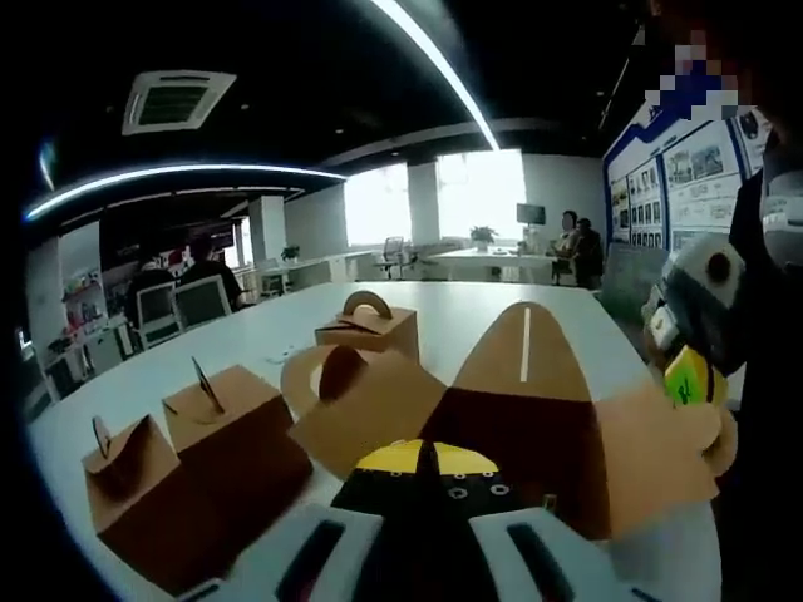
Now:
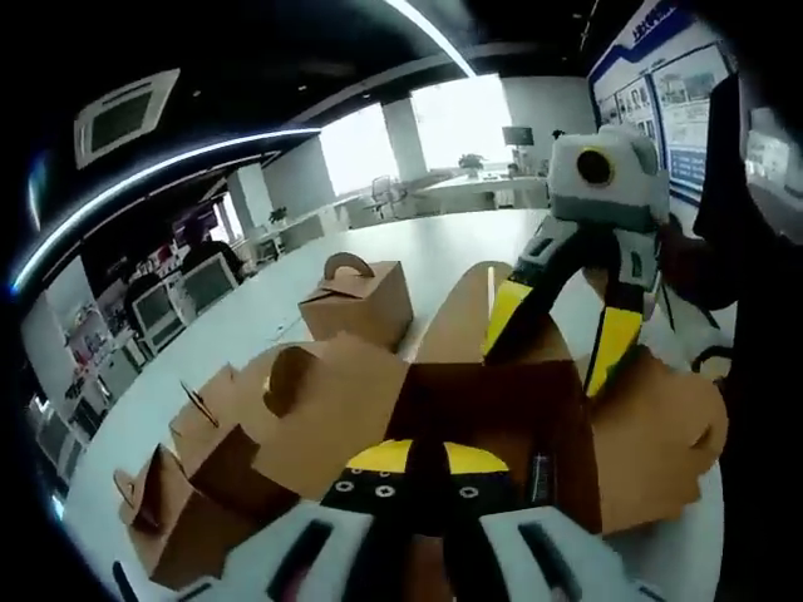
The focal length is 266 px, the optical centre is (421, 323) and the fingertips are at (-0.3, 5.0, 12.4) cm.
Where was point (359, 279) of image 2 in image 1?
[377, 318]
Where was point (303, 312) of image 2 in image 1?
[319, 339]
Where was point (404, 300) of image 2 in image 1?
[414, 346]
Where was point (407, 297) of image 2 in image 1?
[416, 345]
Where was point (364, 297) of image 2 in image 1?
[382, 334]
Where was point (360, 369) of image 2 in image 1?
[403, 380]
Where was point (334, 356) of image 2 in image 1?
[380, 365]
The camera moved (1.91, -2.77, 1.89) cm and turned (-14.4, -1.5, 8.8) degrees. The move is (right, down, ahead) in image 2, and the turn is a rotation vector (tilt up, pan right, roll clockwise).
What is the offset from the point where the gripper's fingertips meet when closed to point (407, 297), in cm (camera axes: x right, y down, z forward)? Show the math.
In image 1: (416, 345)
Lens distortion: small
Without the rotation = (416, 345) rotated by (14.4, 1.5, -8.8) degrees = (421, 278)
Shift in y = 278 − 297 = -19 px
Pixels from centre = 278 − 323 = -45 px
Depth = (focal length × move down − pixels from centre × move ahead) / shift = (266 × (-2.77) − (-45) × 1.89) / (-19) = (-736.82 − (-85.05)) / (-19) = -651.77 / (-19) = 34.3 cm
Right of the camera = (x − centre x) × depth / focal length = (407 − 421) × 34.3 / 266 = -1.8 cm
Down from the camera = (y − centre y) × depth / focal length = (297 − 323) × 34.3 / 266 = -3.4 cm
From the fingertips = (right, down, depth) − fingertips = (-1.8, -3.4, 34.3) − (-0.3, 5.0, 12.4) = (-1.5, -8.4, 21.9) cm
Is that point where the fingertips would close? no
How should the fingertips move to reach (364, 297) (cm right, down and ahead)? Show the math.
In image 1: (382, 334)
Lens distortion: small
Without the rotation = (382, 334) rotated by (14.4, 1.5, -8.8) degrees = (385, 272)
Shift in y = 272 − 297 = -25 px
Pixels from centre = 272 − 323 = -51 px
Depth = (focal length × move down − pixels from centre × move ahead) / shift = (266 × (-2.77) − (-51) × 1.89) / (-25) = (-736.82 − (-96.39)) / (-25) = -640.43 / (-25) = 25.6 cm
Right of the camera ≈ -5.6 cm
Down from the camera ≈ -2.6 cm
From the fingertips = (right, down, depth) − fingertips = (-5.6, -2.6, 25.6) − (-0.3, 5.0, 12.4) = (-5.3, -7.6, 13.2) cm
Is that point where the fingertips would close? no
